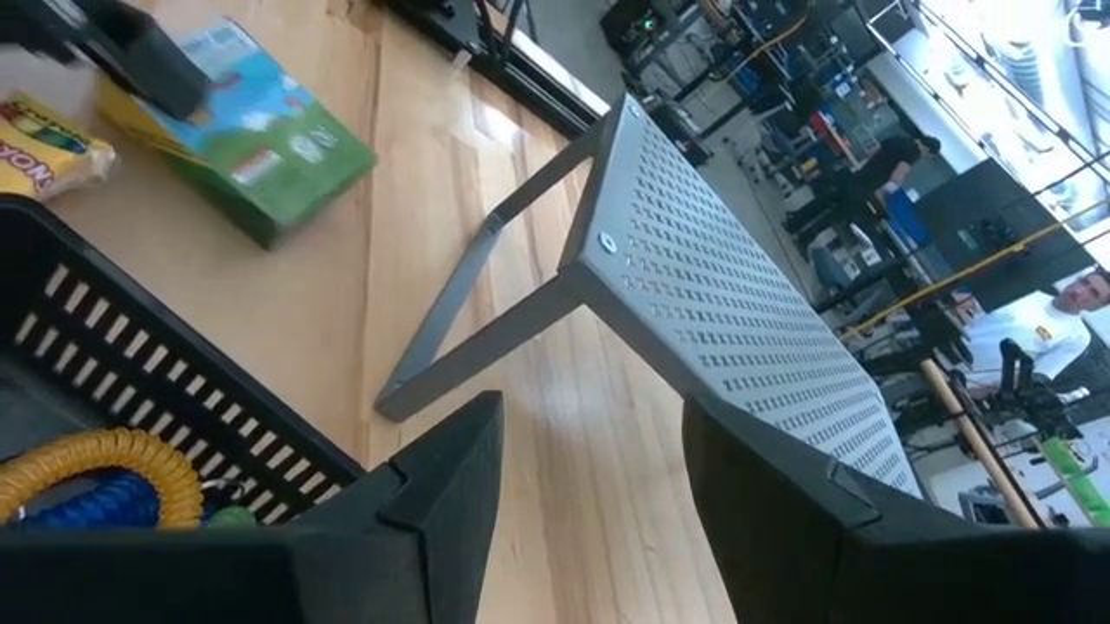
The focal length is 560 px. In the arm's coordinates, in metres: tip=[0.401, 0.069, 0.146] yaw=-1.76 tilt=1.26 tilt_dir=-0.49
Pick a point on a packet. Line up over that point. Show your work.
Packet: pixel (56, 158)
Where the gripper would land: (260, 608)
Gap right in the image ≈ -0.128 m
Gap up in the image ≈ 0.112 m
Image right, in the arm's axes = (cos(yaw), sin(yaw)) = (cos(-1.76), sin(-1.76)) = (-0.188, -0.982)
Image up, in the arm's axes = (-sin(yaw), cos(yaw)) = (0.982, -0.188)
Move = gap right × image right + gap up × image up = -0.128 × (-0.188, -0.982) + 0.112 × (0.982, -0.188) = (0.134, 0.105) m
New position = tip + move = (0.401, 0.069) + (0.134, 0.105) = (0.535, 0.174) m
Distance to move = √(0.134² + 0.105²) = 0.170 m
Lined up before moving (within 0.02 m)? 0.170 ≥ 0.02, so no
